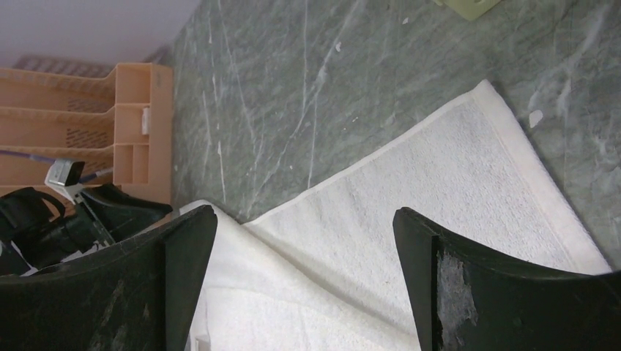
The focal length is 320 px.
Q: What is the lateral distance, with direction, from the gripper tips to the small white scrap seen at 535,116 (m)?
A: Right by 0.145 m
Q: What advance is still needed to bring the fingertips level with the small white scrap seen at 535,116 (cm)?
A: 7.6 cm
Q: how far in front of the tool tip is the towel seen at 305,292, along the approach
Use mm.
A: 29 mm
